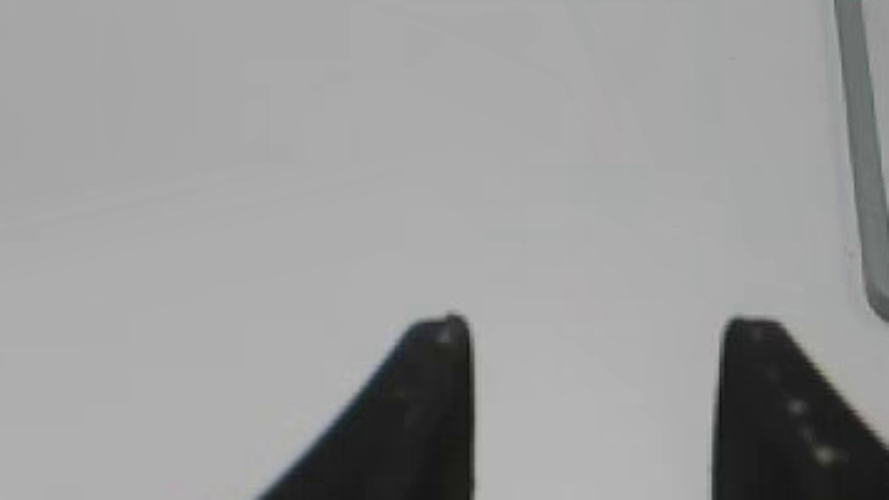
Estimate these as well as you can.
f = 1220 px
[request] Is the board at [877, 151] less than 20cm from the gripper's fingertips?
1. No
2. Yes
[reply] 1
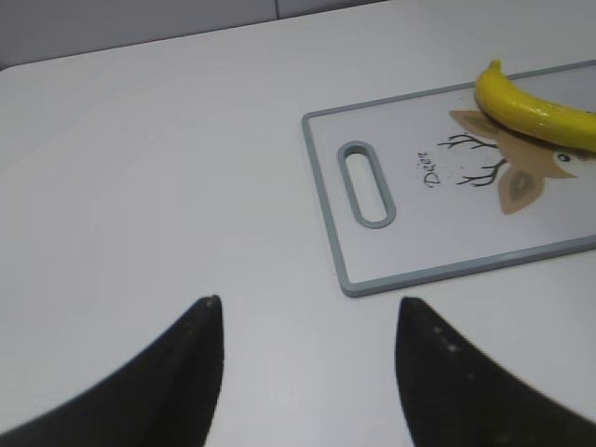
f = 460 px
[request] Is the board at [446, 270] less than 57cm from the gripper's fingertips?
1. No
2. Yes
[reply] 2
